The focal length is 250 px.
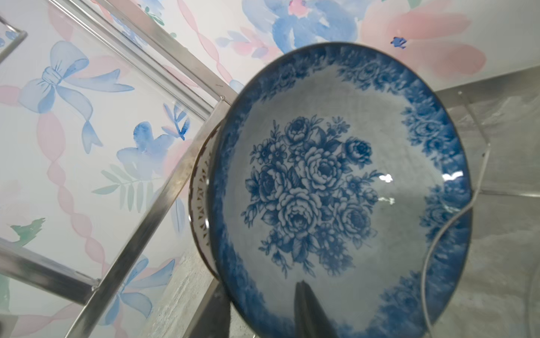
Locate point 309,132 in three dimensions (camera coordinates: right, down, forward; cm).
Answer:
(1.9, -1.7, 12.2)

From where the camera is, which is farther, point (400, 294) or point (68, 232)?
point (68, 232)

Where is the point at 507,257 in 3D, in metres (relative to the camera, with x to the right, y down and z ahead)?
(0.126, 0.043, 0.139)

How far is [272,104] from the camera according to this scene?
10.6cm

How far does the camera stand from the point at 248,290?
0.091 meters

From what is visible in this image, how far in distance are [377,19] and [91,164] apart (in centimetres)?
54.3

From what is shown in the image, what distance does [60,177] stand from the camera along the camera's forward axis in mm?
472

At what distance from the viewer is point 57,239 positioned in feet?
1.548

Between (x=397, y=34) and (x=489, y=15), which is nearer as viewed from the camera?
(x=489, y=15)

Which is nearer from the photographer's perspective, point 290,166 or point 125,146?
point 290,166

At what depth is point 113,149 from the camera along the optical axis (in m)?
0.515

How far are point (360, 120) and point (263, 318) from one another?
93 millimetres

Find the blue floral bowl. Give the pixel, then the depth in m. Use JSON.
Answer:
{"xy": [330, 200], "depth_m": 0.128}

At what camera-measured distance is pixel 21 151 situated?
44.3cm

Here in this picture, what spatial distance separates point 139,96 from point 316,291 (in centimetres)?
55.5

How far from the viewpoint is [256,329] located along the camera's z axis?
0.285ft

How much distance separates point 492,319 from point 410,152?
8.8 centimetres

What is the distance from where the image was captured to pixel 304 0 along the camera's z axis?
23.3 centimetres
